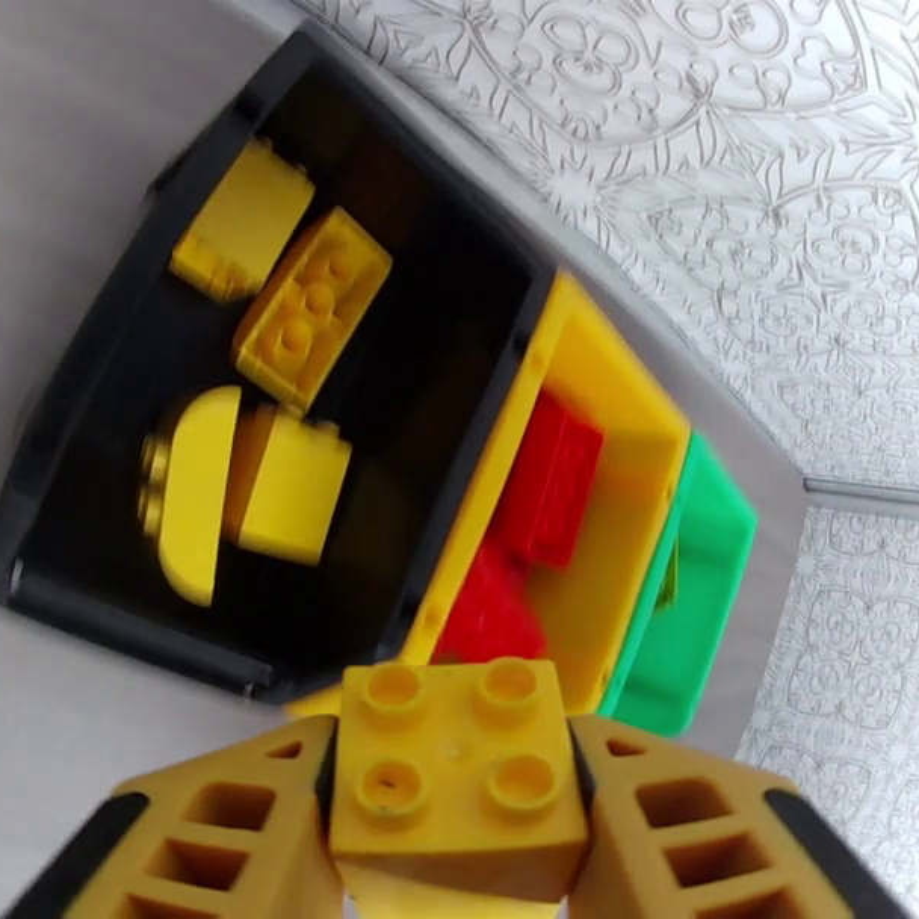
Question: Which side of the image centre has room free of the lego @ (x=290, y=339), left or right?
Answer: Right.

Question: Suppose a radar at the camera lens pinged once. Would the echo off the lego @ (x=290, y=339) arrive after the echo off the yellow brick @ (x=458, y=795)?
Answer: Yes.

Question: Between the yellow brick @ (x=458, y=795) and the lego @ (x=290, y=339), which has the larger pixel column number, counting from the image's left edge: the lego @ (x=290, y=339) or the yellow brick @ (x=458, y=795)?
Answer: The yellow brick.

